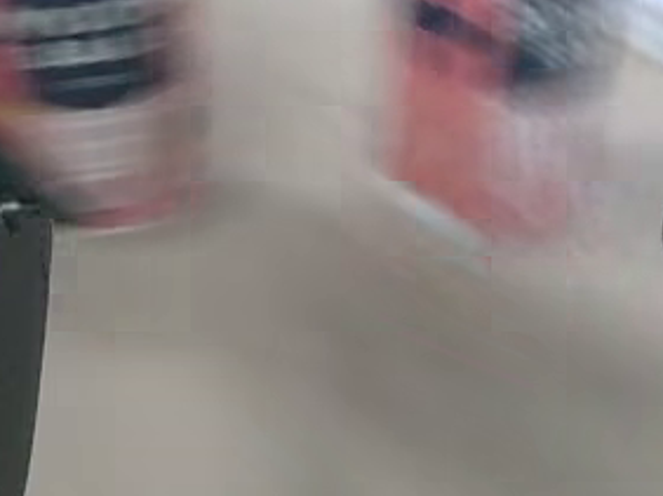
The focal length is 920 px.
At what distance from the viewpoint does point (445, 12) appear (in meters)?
0.258

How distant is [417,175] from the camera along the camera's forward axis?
11.76 inches

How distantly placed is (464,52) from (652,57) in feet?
0.529

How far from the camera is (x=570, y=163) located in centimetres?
30.7

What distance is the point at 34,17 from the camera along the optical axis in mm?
232

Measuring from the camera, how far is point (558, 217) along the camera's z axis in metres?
0.305

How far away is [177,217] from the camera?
0.981 ft

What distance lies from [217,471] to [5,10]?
12.9cm

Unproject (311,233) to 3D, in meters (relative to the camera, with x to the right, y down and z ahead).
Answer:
(-0.007, -0.005, 0.296)

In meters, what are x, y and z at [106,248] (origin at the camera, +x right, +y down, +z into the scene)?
(-0.071, 0.000, 0.285)

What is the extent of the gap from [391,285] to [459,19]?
8.0cm

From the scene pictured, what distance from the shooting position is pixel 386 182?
313 millimetres

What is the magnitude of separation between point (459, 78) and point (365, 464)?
113 millimetres

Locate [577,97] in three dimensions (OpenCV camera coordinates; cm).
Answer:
(7.5, -4.7, 28.4)

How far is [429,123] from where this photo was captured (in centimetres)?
28.3

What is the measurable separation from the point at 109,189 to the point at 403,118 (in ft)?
0.310

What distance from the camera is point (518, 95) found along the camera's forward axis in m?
0.268
